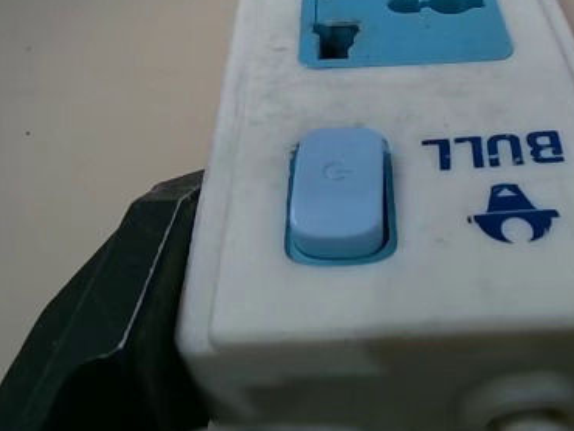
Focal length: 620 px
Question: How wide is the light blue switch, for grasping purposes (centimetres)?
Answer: 1.0 centimetres.

